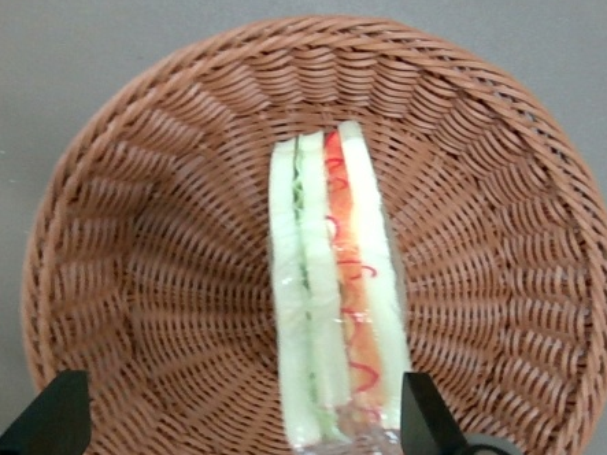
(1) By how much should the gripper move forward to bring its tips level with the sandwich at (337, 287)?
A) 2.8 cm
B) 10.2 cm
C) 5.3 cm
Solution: C
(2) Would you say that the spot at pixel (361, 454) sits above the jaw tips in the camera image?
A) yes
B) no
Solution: B
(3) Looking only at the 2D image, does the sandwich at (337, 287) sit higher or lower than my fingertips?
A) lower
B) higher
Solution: B
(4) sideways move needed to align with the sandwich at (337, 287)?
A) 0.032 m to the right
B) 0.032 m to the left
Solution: A
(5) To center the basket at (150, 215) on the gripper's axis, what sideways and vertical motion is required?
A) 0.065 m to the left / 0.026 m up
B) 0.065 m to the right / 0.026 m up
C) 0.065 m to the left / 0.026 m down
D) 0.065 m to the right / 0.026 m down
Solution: A
